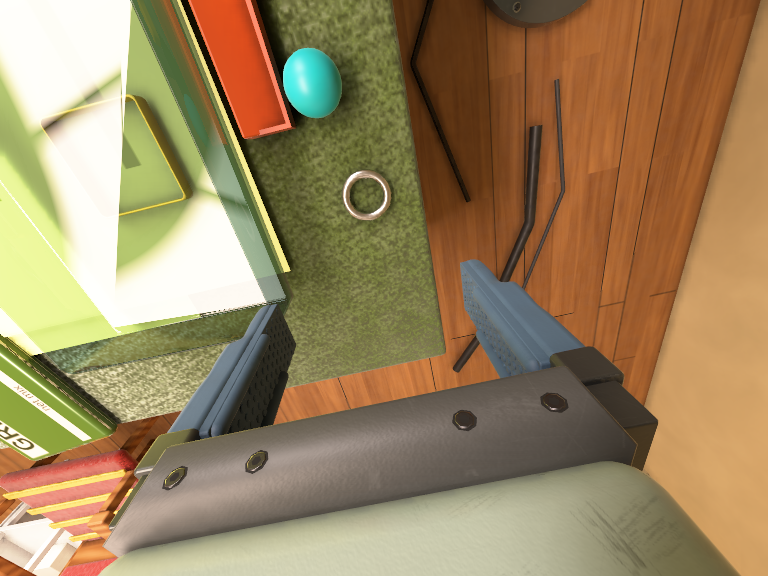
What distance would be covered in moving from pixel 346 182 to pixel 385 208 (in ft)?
0.214

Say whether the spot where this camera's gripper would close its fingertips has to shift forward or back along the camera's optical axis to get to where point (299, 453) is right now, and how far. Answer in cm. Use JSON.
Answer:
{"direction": "back", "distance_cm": 9.5}

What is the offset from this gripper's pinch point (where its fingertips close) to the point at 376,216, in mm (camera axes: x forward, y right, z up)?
(268, -6, 114)

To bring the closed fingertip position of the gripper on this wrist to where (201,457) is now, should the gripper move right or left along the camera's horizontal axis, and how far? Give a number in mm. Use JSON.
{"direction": "left", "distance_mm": 34}

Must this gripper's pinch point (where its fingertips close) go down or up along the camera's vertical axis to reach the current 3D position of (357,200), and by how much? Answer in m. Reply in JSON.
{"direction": "up", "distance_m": 0.138}

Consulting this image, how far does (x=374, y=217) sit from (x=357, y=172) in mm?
65

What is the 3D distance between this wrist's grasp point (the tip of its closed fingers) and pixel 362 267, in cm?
32.0

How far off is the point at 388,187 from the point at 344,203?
67mm

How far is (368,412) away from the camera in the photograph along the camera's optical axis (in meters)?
0.064

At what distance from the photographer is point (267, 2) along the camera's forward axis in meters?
0.319

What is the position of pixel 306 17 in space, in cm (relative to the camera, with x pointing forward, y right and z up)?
(32.6, -8.8, 30.7)

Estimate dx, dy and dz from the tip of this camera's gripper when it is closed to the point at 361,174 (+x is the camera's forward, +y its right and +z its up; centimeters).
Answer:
(24.1, -2.5, 16.5)

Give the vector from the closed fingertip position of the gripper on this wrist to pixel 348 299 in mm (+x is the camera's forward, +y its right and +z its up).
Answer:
(341, -56, -10)

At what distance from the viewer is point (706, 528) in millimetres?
1615

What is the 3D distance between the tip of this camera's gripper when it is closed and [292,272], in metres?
0.345

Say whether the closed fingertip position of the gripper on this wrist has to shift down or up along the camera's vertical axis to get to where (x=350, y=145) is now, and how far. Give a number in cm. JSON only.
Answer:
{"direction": "up", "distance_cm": 20.2}

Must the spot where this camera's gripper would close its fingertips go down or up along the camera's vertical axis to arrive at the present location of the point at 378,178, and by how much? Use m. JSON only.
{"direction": "up", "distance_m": 0.161}

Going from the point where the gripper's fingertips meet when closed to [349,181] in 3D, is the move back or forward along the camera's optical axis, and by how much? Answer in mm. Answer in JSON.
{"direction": "forward", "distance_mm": 244}

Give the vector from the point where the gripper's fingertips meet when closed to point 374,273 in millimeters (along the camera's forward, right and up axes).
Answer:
(322, -10, 33)

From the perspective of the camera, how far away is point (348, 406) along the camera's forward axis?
5.601 ft
